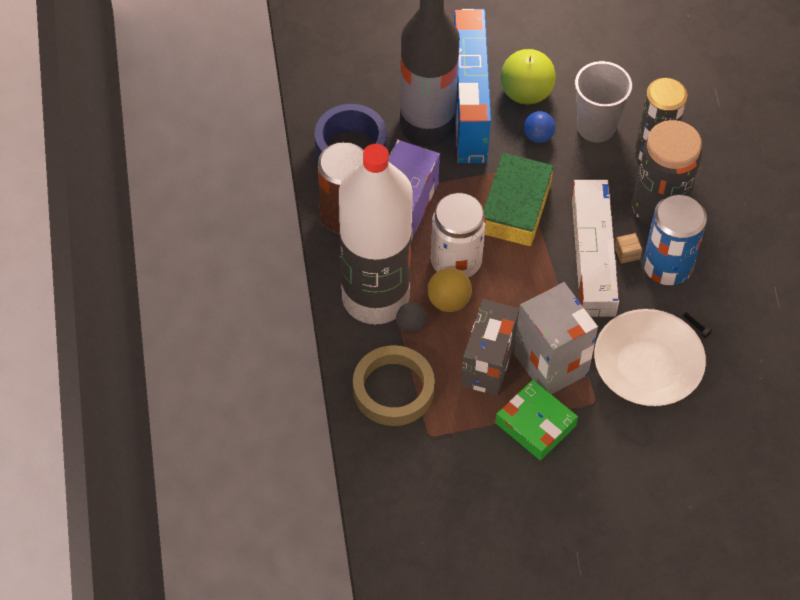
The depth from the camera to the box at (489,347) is 2.26 m.
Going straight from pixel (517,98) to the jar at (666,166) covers 0.28 m.
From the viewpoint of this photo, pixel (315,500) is 2.92 m away.
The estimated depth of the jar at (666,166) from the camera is 2.34 m.
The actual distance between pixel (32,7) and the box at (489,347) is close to 1.55 m.
